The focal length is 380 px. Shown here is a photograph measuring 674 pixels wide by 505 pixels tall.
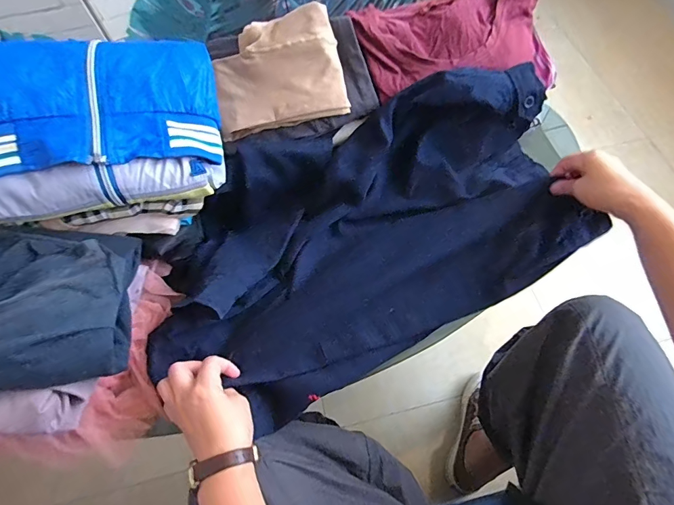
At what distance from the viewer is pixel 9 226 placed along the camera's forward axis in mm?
467

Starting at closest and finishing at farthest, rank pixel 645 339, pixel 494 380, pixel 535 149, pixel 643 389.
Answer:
pixel 643 389 < pixel 645 339 < pixel 494 380 < pixel 535 149

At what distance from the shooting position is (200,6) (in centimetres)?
88.4

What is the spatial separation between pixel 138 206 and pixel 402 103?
382 mm

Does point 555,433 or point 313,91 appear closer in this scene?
point 555,433

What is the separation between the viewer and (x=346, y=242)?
0.580m

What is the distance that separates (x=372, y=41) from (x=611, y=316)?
52.0 centimetres

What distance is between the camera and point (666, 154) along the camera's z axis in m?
1.196

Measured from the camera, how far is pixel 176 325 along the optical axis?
50.0 centimetres

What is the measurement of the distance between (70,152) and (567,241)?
62.2cm

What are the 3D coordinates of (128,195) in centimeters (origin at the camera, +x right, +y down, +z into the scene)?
(-23.5, -6.4, 44.6)

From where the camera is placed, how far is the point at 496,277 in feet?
1.750

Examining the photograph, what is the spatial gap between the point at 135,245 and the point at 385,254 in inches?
13.32

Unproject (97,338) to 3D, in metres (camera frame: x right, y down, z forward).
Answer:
(-0.251, 0.090, 0.415)

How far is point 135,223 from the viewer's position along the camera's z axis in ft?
1.662

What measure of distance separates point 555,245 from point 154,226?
0.554m

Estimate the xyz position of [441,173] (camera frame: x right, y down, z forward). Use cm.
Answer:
(16.5, -12.4, 59.0)

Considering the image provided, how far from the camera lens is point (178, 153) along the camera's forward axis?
457 millimetres

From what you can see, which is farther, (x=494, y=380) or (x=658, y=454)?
(x=494, y=380)

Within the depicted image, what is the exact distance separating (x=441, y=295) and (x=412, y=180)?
7.30 inches

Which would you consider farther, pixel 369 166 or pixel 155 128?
pixel 369 166

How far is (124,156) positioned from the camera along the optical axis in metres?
0.438

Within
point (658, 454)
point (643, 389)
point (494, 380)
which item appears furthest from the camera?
point (494, 380)
